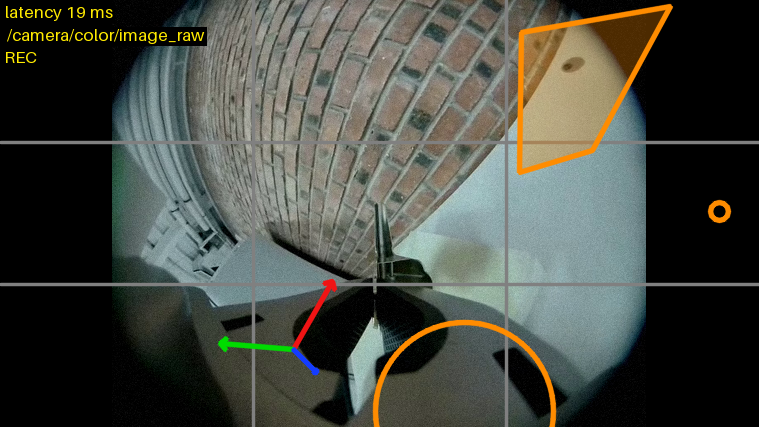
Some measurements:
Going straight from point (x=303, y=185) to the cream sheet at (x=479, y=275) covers 0.497 m.
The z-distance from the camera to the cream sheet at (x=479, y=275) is 0.094 m.
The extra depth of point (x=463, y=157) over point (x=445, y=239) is 0.080 m.
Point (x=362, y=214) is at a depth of 0.429 m.
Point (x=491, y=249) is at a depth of 0.095 m.
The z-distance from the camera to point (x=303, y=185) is 0.399 m.
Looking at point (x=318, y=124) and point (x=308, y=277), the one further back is point (x=308, y=277).
